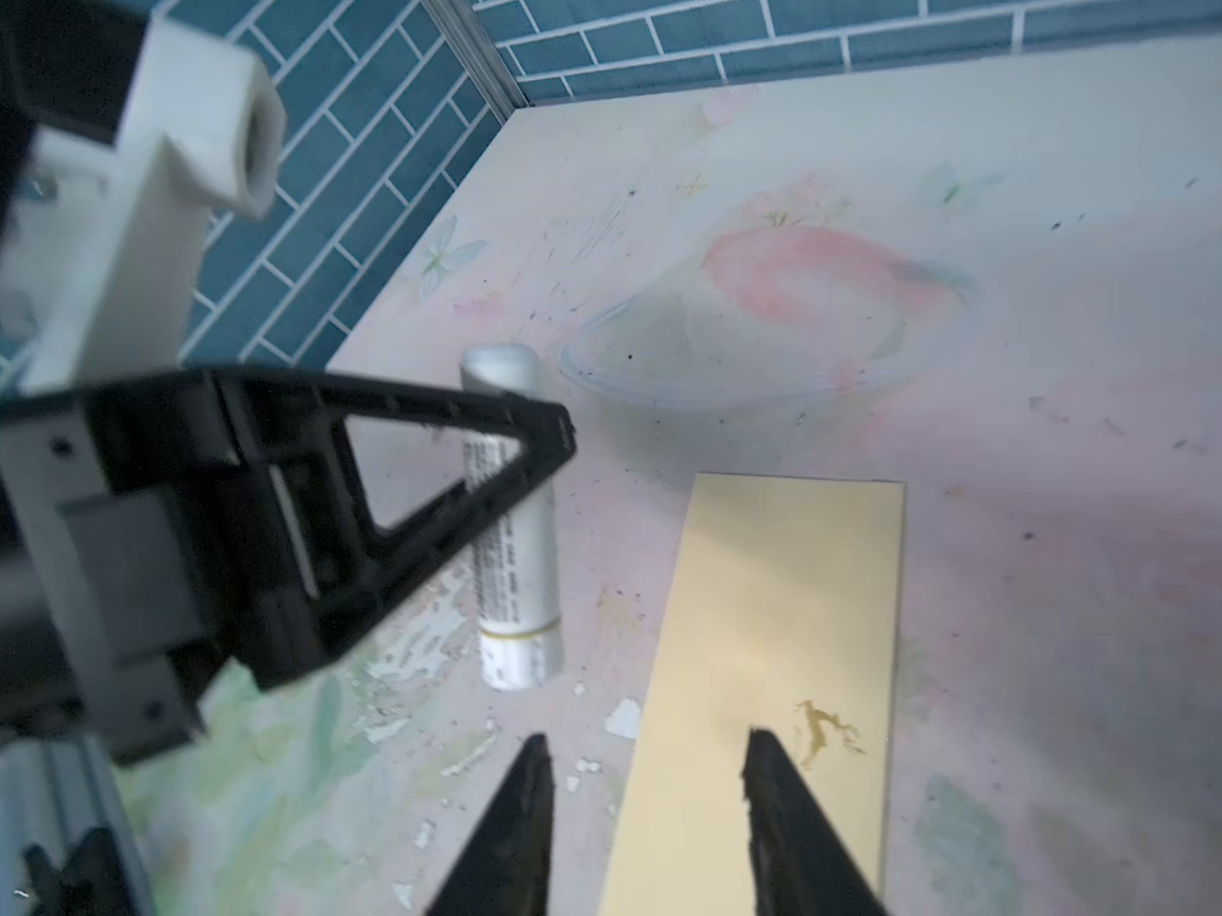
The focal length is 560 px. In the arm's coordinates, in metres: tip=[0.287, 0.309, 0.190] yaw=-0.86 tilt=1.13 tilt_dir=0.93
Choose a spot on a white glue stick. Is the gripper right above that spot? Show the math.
White glue stick: at (515, 550)
Where the gripper would land: (828, 821)
Offset right in the image ≈ -0.050 m
Offset up in the image ≈ 0.056 m
Image right, in the arm's axes = (cos(yaw), sin(yaw)) = (cos(-0.86), sin(-0.86)) = (0.652, -0.758)
Image up, in the arm's axes = (-sin(yaw), cos(yaw)) = (0.758, 0.652)
Move = offset right × image right + offset up × image up = -0.050 × (0.652, -0.758) + 0.056 × (0.758, 0.652) = (0.010, 0.074) m
Target = tip + move = (0.287, 0.309) + (0.010, 0.074) = (0.297, 0.383) m
Length of the move = √(0.010² + 0.074²) = 0.075 m
Lined up (within 0.02 m)? 0.075 ≥ 0.02, so no
